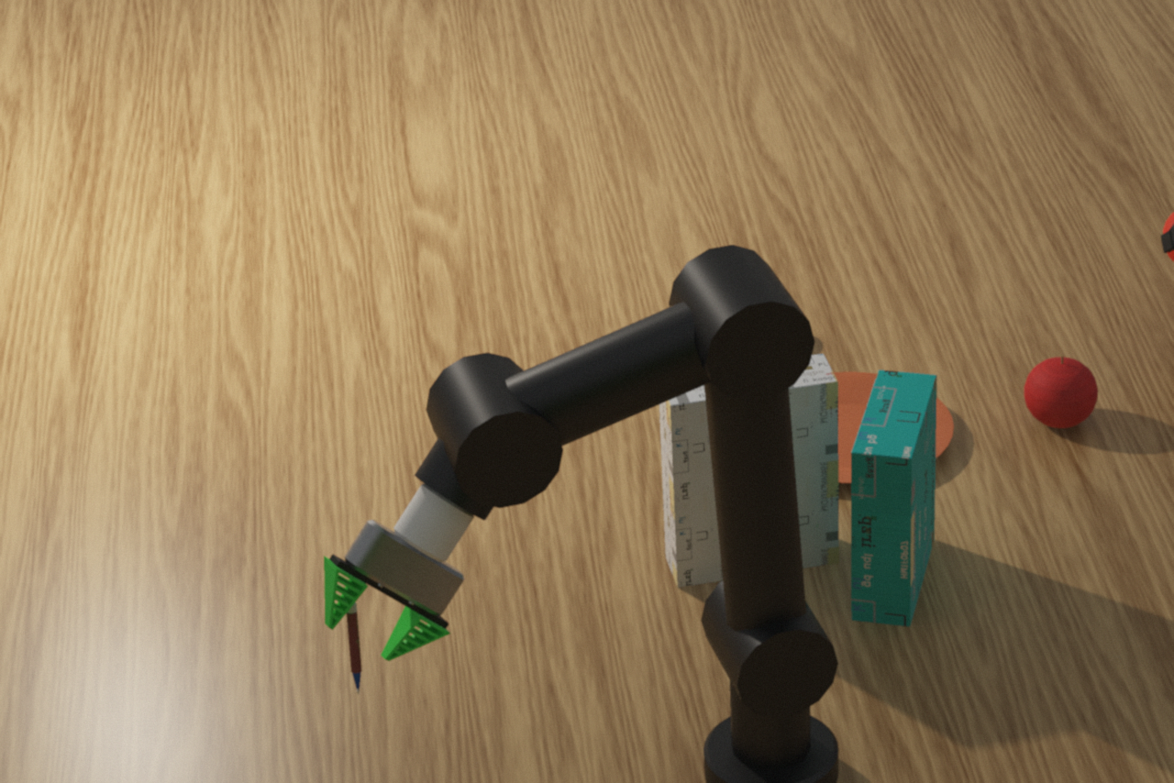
[request] Give me the depth of the box at 893,497. Roughly is fine.
[reply] 10 feet
[request] How far is it from the pen at 354,645 over to the box at 893,497? Roughly is fine.
[reply] 2 feet
[request] Tell me how far into the scene the pen at 354,645 sits, measured from the camera. Roughly is fine.
[reply] 8 feet
[request] How far into the scene is the surface at 797,467, counting from the camera? Roughly is fine.
[reply] 10 feet
[request] Measure the straight-line distance from the surface at 285,256 to the surface at 858,582. Roughly is fine.
[reply] 3 feet
[request] Depth estimate for the surface at 858,394, please. Roughly is fine.
[reply] 11 feet
[request] Range to the surface at 1048,374? Roughly is fine.
[reply] 11 feet
